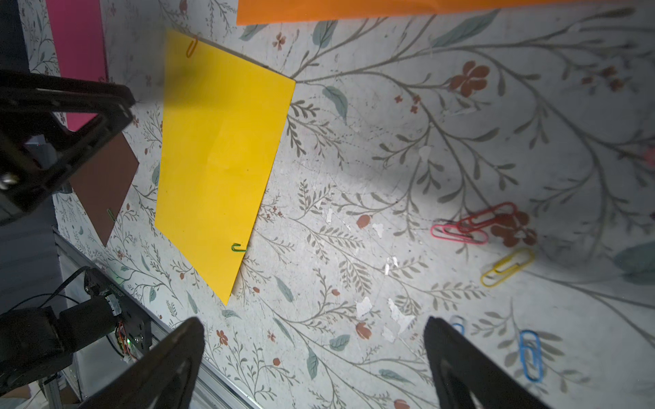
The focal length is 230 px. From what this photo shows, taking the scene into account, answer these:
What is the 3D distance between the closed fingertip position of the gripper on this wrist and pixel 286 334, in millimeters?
138

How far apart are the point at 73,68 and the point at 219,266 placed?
13.85 inches

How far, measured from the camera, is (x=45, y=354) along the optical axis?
0.31 metres

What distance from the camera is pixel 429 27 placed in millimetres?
121

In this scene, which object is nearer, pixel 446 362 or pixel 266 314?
pixel 446 362

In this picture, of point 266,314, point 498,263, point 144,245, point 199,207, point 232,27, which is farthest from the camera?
point 144,245

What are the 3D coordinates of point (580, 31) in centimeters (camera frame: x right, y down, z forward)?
(11.1, -6.6, 9.6)

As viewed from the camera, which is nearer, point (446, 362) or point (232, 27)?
point (446, 362)

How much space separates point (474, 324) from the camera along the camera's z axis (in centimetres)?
13.5

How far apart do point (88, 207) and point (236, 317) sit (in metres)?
0.35

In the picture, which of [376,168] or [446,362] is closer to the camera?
[446,362]

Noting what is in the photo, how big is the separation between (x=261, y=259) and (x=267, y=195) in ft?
0.19

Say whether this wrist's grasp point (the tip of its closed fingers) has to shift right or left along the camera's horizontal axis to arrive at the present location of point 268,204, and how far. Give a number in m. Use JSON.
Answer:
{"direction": "left", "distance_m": 0.042}

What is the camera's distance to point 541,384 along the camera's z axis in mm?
124

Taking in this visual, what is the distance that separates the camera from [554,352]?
119mm

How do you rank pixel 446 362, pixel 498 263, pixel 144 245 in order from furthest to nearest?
pixel 144 245, pixel 498 263, pixel 446 362

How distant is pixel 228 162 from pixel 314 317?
148 millimetres

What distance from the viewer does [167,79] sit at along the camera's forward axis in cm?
23.1

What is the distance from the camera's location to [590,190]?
0.337 feet

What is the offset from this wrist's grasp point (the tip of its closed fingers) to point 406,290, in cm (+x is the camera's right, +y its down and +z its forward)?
(5.8, 0.4, 5.6)

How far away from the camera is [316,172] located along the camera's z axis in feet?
0.55

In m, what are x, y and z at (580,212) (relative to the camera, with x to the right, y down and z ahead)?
(0.121, 0.005, 0.105)

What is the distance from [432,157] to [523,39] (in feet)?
0.20

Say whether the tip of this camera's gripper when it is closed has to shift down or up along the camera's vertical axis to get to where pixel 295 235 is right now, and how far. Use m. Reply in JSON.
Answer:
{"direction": "up", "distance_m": 0.024}

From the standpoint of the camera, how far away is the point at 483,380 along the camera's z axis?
66 millimetres

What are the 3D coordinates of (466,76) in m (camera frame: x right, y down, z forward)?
(0.076, -0.059, 0.117)

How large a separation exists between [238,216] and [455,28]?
0.20 metres
